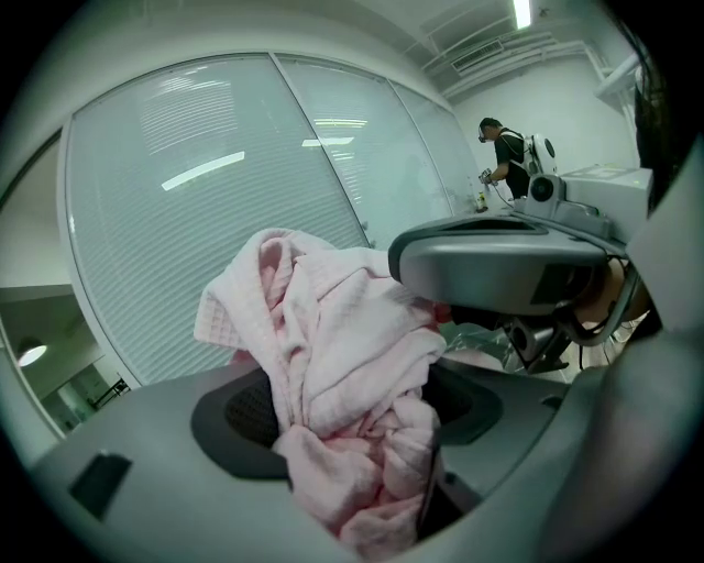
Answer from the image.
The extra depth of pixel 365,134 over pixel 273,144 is 26.0 cm.
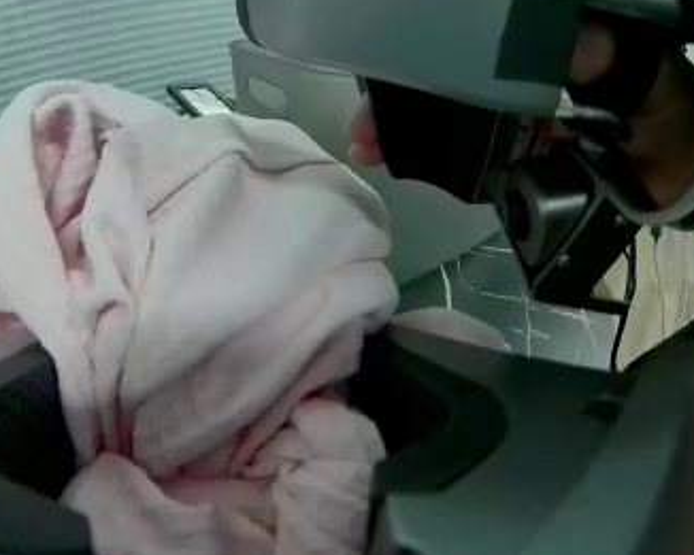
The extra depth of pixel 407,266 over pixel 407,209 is 5.4 cm.
